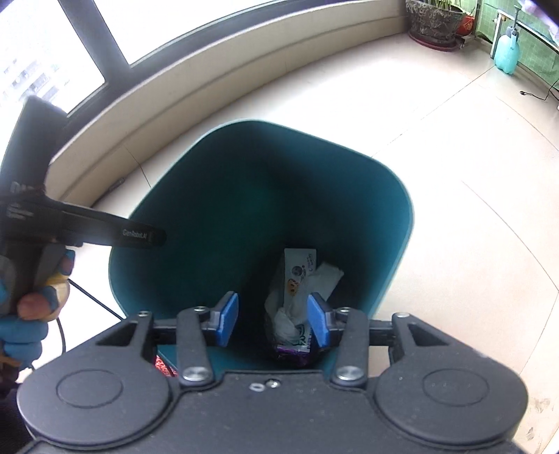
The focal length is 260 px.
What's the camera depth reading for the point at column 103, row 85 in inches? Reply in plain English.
Around 21 in.
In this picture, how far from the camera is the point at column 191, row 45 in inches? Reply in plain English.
Estimated at 24 in.
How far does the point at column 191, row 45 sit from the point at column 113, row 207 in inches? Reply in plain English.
About 22 in, straight-line.
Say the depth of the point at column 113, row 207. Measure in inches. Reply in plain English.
Its depth is about 27 in.
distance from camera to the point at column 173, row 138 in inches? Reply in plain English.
I'd say 30 in.
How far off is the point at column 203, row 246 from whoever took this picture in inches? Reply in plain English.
The camera is 12 in from the point at column 203, row 246.
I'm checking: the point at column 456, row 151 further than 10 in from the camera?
yes
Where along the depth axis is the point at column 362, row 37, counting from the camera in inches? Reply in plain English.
34 in, roughly.
